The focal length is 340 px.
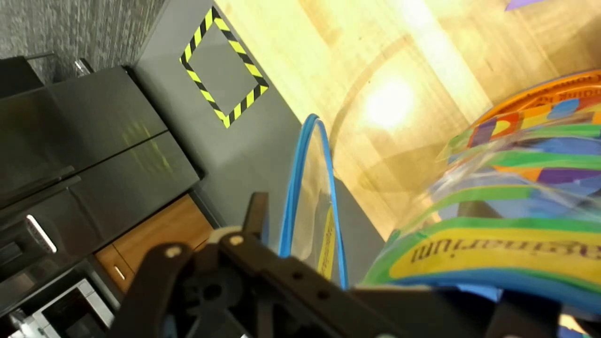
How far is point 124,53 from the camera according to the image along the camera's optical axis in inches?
85.98

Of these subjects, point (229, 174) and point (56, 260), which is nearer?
point (56, 260)

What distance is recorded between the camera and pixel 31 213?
1.707 metres

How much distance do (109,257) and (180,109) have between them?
3.271 feet

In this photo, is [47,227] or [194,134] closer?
[47,227]

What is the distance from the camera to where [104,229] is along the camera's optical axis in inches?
75.57

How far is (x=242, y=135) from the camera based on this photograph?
6.653 feet

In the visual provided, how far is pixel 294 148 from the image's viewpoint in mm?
1845

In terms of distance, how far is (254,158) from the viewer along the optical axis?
206.6 centimetres

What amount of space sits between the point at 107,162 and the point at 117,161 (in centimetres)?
5.7

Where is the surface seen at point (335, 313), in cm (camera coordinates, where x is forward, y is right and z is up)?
(7.6, 0.8, -3.2)

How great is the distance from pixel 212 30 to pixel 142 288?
1870mm

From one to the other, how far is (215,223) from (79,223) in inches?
36.55

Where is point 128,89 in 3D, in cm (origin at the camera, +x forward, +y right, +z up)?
(223.9, -112.0, 51.8)

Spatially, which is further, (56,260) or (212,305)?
(56,260)

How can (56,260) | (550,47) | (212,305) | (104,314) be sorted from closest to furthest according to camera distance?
(212,305)
(550,47)
(56,260)
(104,314)

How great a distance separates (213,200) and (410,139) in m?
2.278

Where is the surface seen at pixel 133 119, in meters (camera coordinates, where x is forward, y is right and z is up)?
(2.199, -1.070, 0.320)

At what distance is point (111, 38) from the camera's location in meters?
2.177

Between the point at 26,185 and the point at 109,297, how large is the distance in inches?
30.80

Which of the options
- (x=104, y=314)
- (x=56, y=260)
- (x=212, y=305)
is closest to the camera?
(x=212, y=305)

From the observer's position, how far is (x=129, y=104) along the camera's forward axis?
221.4 centimetres

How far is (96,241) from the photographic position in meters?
1.875
